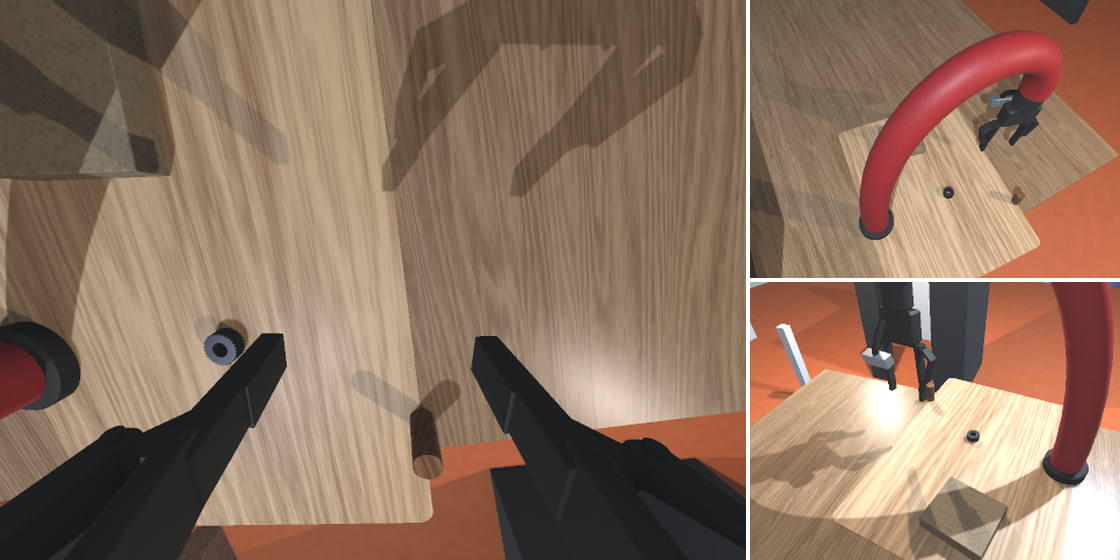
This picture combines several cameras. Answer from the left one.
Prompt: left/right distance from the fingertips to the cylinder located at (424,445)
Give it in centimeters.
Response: right: 3.7 cm

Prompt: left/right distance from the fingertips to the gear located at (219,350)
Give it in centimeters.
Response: left: 14.6 cm

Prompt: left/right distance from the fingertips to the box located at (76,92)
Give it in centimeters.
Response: left: 20.3 cm

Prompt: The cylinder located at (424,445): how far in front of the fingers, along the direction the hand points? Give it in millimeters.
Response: approx. 60 mm

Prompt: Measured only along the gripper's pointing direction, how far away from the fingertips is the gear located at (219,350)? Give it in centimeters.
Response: approx. 10.8 cm

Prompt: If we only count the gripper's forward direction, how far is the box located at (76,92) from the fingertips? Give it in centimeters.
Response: approx. 10.3 cm

